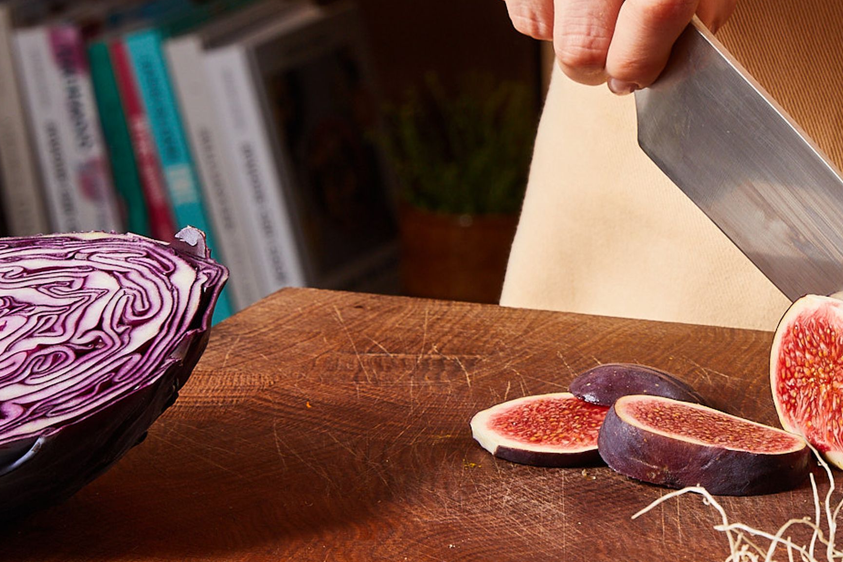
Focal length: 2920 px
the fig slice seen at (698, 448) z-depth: 86.3 cm
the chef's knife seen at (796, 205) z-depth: 90.8 cm
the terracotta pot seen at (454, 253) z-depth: 160.0 cm
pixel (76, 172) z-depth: 161.6 cm
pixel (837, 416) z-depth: 89.5 cm
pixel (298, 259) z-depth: 160.4 cm
